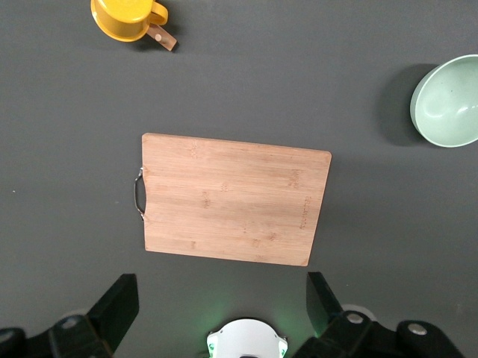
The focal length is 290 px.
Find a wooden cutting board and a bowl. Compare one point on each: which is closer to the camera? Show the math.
Wooden cutting board: at (231, 201), depth ≈ 53.8 cm
Bowl: at (444, 106), depth ≈ 47.5 cm
Depths: 47.5 < 53.8
Answer: bowl
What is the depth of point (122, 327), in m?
0.13
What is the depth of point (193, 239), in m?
0.57
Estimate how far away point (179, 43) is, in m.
0.46
